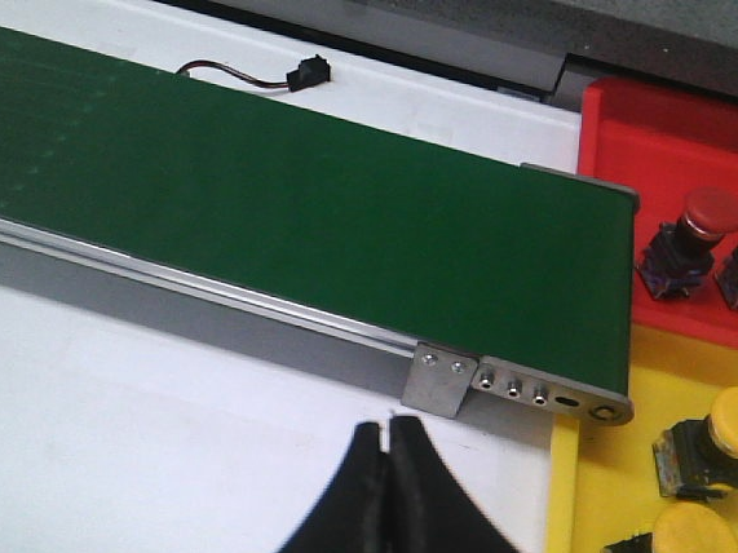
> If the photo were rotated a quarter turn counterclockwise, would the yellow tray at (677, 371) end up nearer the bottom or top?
top
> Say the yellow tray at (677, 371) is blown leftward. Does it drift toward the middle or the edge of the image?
the middle
